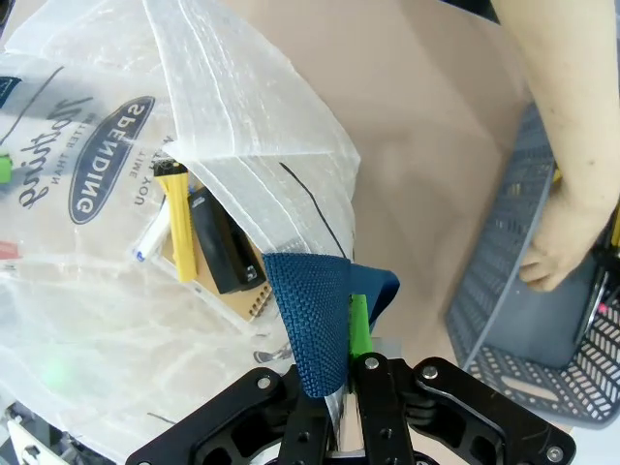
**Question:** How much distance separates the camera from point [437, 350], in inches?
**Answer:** approx. 13.7 in

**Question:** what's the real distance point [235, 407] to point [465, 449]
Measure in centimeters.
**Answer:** approx. 6.9 cm

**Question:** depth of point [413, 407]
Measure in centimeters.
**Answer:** approx. 9.6 cm

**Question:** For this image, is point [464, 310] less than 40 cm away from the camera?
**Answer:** yes

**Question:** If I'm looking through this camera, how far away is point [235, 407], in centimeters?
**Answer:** approx. 8.7 cm

